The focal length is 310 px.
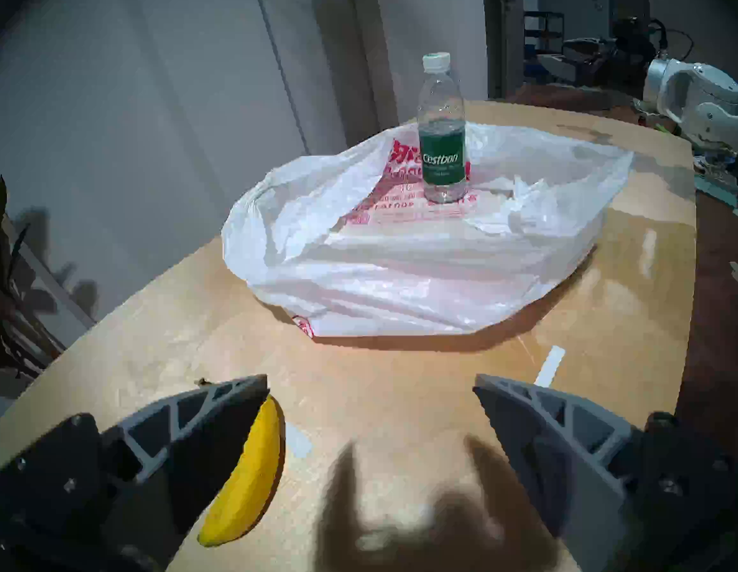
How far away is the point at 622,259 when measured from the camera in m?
0.299

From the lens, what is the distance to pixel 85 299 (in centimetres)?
120.9

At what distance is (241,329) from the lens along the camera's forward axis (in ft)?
1.105

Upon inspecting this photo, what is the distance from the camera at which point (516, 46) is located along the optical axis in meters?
3.120

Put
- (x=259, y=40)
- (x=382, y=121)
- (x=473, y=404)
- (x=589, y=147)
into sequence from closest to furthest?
(x=473, y=404), (x=589, y=147), (x=259, y=40), (x=382, y=121)

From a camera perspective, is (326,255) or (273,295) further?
(273,295)

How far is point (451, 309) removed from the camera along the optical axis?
232mm

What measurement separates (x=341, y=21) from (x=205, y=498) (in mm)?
2309

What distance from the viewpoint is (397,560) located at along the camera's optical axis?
0.553ft

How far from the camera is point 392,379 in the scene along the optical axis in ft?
0.852

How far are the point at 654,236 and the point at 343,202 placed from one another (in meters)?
0.398

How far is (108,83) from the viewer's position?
99.6 centimetres

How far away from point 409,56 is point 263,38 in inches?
42.67

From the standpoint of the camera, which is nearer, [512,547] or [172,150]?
[512,547]

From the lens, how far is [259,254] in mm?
311

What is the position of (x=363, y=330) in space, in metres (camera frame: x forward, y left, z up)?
(0.263, 0.005, -0.038)

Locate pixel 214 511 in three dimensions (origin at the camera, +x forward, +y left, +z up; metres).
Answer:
(0.184, 0.105, -0.151)

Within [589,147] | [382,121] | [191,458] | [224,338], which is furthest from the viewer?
[382,121]

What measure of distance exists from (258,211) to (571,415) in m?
0.364

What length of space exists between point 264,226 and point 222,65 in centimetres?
128.6

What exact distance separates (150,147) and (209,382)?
1401 mm

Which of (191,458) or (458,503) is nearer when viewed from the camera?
(191,458)

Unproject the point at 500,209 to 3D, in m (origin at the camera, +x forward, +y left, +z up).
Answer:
(0.385, -0.168, 0.099)
